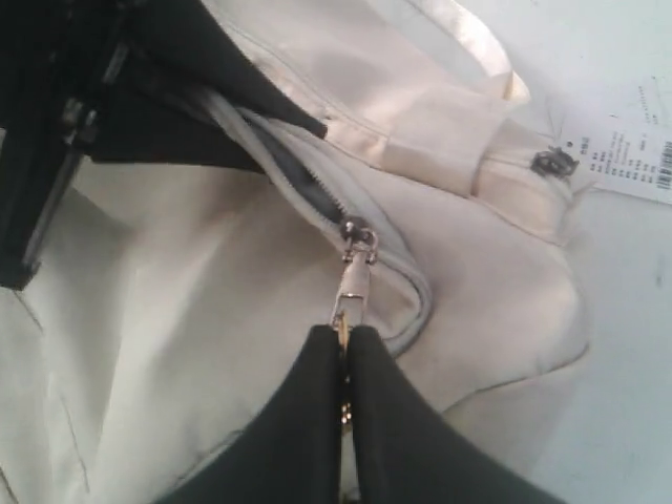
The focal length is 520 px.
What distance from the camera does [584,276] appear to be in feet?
1.09

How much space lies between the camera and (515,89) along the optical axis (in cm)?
34.3

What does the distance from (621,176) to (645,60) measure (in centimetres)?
8.0

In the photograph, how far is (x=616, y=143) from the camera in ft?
1.11

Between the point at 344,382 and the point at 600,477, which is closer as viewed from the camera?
the point at 344,382

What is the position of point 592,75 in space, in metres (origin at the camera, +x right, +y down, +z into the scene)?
(0.170, -0.103, 0.345)

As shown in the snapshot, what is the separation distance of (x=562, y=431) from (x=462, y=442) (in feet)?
0.98

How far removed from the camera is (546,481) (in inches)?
12.69

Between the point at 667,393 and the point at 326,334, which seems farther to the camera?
the point at 667,393

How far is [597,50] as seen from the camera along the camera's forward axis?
34.7 centimetres

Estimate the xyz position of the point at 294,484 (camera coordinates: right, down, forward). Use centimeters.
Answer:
(-0.5, 3.0, 6.2)

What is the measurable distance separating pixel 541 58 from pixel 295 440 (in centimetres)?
34.5

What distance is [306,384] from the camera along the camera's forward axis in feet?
0.30

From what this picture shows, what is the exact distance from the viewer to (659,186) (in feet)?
1.09

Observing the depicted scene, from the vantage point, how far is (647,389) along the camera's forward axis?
321 mm

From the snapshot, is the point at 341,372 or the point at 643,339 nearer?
the point at 341,372

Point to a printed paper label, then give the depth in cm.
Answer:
(630,158), 33.6 cm

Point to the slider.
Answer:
(357, 236)

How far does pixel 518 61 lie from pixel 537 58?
0.040 ft
